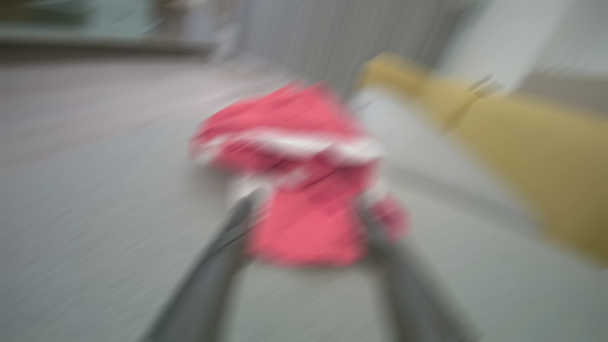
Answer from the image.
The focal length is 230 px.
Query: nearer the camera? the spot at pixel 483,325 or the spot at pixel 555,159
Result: The spot at pixel 483,325.
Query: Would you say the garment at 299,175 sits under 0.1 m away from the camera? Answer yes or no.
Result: No.
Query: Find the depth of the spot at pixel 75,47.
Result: 1.61 m.
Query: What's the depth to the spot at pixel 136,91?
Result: 1.31 m.
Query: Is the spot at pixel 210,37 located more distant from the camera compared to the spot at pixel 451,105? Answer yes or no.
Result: Yes.
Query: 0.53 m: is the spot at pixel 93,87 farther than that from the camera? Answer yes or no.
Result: Yes.
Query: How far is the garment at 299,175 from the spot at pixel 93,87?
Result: 1.56 m.
